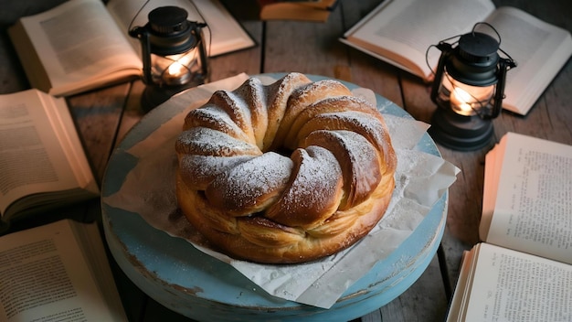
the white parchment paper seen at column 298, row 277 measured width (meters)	0.339
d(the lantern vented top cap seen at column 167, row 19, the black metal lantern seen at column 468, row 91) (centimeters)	41.0
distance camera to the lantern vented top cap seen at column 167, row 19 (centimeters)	120.3
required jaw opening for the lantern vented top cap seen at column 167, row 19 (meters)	0.048
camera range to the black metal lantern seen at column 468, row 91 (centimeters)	121.2
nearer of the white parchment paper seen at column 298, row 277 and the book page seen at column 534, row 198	white parchment paper
